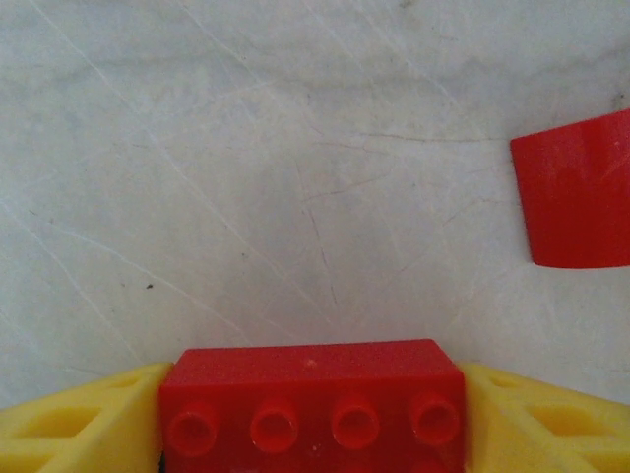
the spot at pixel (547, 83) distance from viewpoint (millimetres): 92
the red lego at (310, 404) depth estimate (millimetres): 78
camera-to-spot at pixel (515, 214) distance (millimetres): 95
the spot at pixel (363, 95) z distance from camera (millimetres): 91
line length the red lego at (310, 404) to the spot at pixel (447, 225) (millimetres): 53
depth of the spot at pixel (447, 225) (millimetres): 95
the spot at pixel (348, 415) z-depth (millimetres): 78
